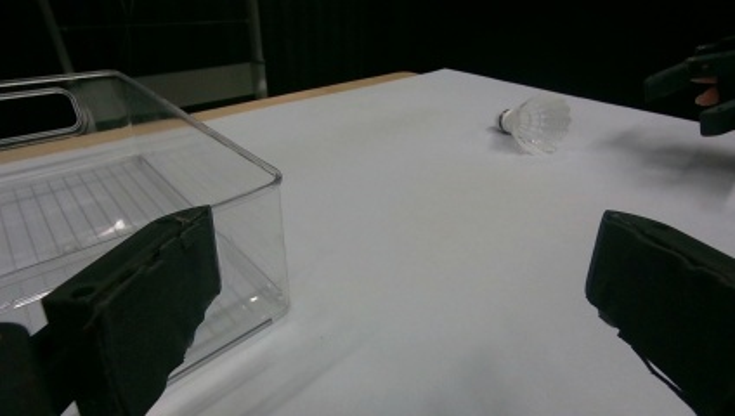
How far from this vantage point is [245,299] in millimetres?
170

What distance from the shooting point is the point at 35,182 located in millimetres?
291

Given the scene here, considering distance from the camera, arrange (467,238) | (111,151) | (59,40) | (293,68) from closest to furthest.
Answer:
(467,238) → (111,151) → (59,40) → (293,68)

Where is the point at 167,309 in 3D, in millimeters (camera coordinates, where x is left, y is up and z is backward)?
(36, -18, -67)

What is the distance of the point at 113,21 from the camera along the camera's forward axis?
1381 millimetres

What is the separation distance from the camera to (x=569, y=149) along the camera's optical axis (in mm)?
406

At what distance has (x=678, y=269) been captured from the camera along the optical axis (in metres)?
0.066

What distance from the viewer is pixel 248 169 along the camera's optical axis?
173 mm

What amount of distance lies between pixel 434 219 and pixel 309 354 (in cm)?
14.2

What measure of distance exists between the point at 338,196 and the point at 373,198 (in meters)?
0.027

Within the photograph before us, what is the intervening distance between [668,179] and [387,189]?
0.900 feet

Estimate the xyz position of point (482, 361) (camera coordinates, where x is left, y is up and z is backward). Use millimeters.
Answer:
(-55, -73, -176)

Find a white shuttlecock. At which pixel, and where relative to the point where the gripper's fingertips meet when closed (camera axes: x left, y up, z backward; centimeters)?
(536, 122), offset (-17.1, 9.7, -28.5)

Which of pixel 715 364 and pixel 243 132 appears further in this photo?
pixel 243 132

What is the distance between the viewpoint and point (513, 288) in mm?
219

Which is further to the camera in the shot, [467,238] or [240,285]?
[467,238]

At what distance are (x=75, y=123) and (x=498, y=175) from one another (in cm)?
37.0

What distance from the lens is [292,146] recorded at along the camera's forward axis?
0.373m
